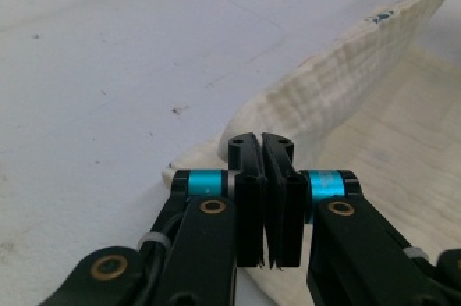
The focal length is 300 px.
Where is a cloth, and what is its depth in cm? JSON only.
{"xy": [424, 141], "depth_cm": 23.1}
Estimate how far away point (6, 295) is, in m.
0.14
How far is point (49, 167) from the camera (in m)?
0.18
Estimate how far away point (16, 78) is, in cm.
22.9
